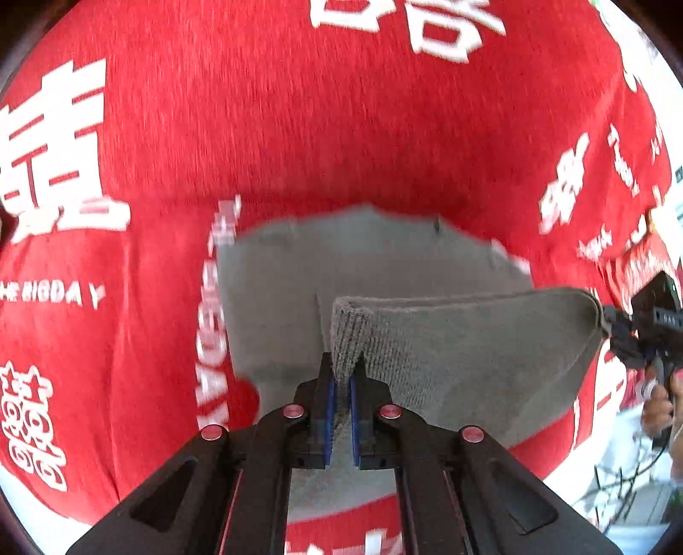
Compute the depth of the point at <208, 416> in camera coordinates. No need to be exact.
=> About 0.23 m
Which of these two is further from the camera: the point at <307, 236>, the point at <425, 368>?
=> The point at <307, 236>
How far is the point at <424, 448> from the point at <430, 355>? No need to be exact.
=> About 0.09 m
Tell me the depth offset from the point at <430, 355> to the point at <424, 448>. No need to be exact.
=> About -0.08 m
